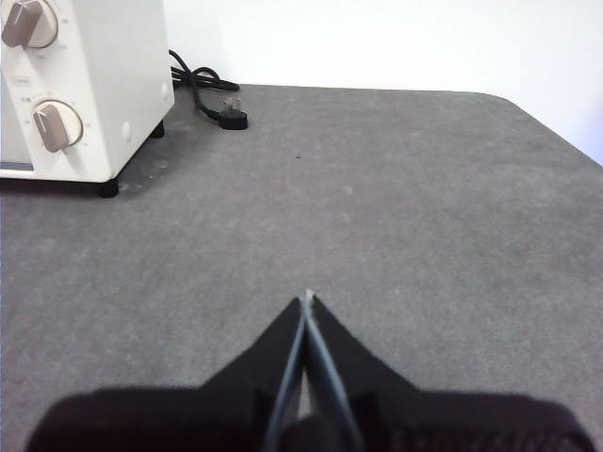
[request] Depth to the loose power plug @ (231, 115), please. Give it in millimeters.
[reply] approximately 552 millimeters
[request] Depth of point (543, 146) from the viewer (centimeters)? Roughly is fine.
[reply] approximately 57 centimeters
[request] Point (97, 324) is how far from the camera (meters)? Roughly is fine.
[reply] approximately 0.27 meters
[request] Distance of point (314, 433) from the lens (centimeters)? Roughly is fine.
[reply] approximately 11 centimeters
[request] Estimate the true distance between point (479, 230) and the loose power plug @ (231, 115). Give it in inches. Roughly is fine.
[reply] approximately 13 inches
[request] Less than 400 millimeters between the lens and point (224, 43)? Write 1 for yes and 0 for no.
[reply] 0
